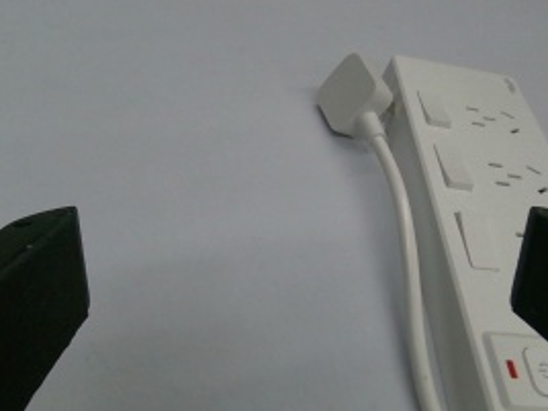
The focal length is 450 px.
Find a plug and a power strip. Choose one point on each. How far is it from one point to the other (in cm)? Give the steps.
Plug: at (354, 97), depth ≈ 24.3 cm
Power strip: at (479, 166), depth ≈ 23.0 cm
Gap across the image ≈ 7.4 cm
Depth gap = 24.3 - 23.0 = 1.3 cm
Straight-line distance = √(gap across the image² + depth gap²) = √(7.4² + 1.3²) = 7.5 cm
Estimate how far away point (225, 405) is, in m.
0.160
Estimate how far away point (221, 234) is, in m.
0.203
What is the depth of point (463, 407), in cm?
16.8
